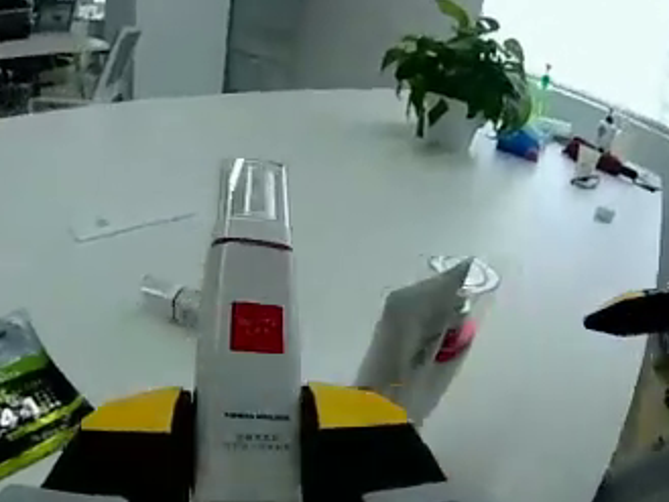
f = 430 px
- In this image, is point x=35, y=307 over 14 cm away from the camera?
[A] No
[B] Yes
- B
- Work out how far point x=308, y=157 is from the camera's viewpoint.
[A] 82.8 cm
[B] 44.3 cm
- A
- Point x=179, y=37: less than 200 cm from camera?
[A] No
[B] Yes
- A
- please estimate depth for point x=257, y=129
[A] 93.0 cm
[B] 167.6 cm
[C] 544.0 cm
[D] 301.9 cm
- A
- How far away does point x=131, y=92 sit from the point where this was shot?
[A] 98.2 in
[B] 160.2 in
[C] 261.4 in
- A
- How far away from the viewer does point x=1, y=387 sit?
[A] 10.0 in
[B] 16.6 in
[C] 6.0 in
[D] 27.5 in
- A
